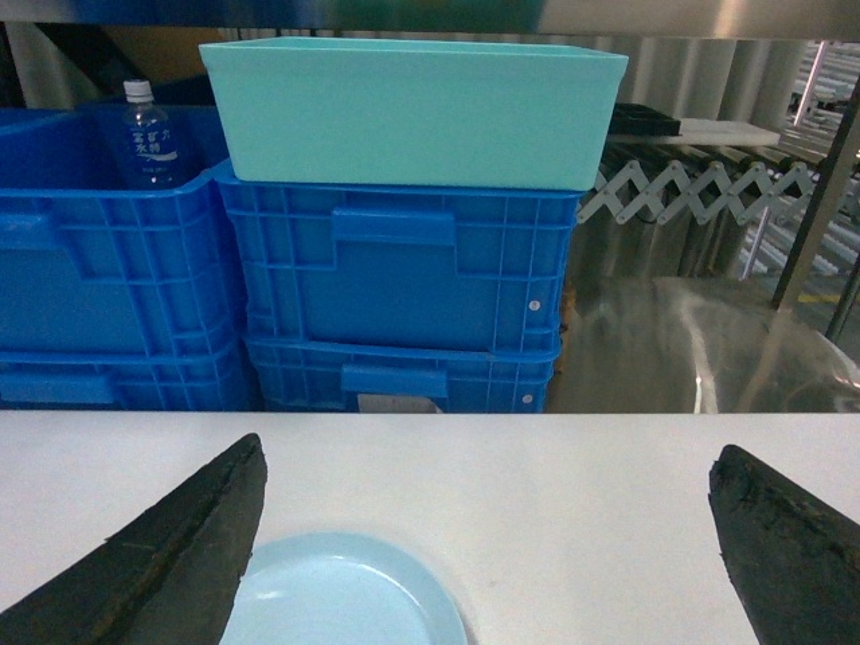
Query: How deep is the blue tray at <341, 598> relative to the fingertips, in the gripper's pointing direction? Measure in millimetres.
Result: 137 millimetres.
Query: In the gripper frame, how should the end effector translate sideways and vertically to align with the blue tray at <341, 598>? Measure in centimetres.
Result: Left by 7.4 centimetres, then down by 25.0 centimetres.
